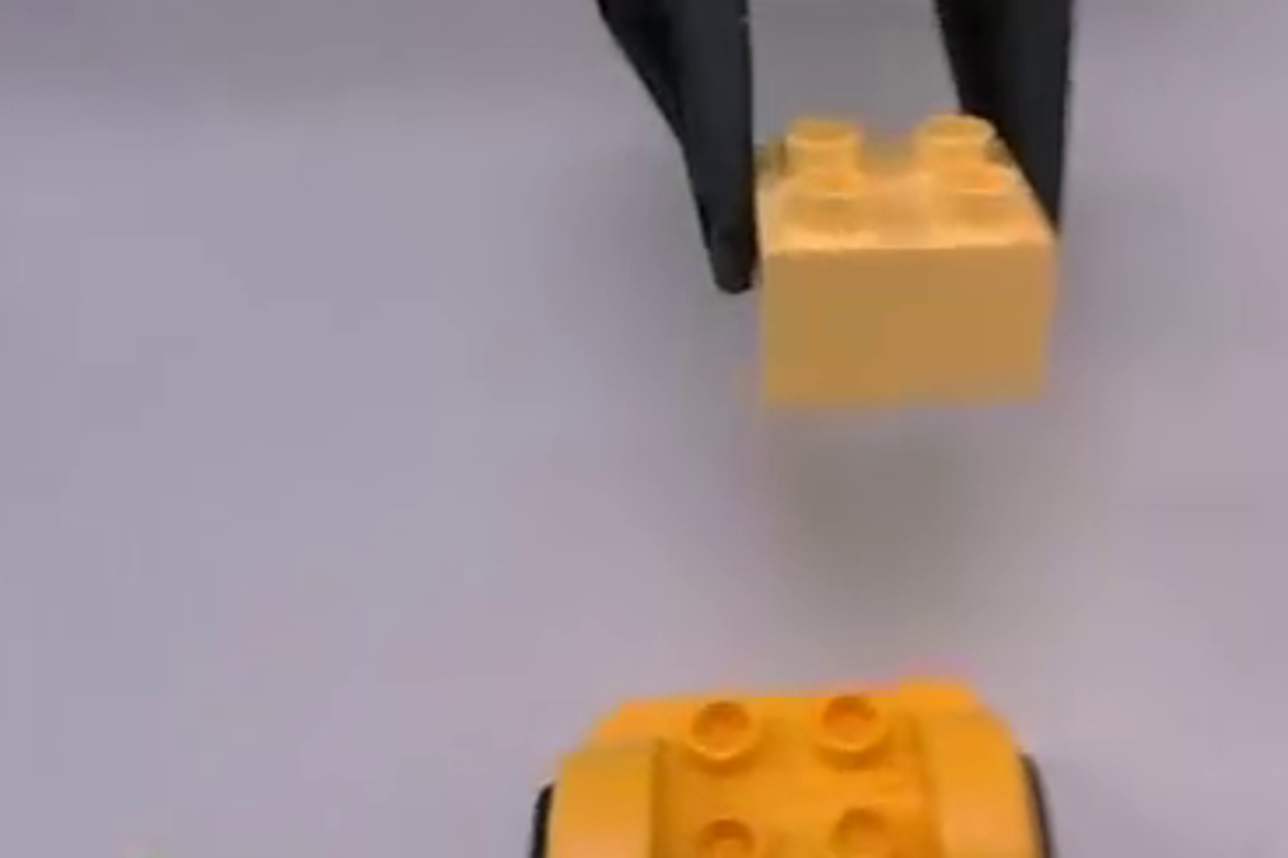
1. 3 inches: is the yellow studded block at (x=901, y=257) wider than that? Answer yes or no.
no
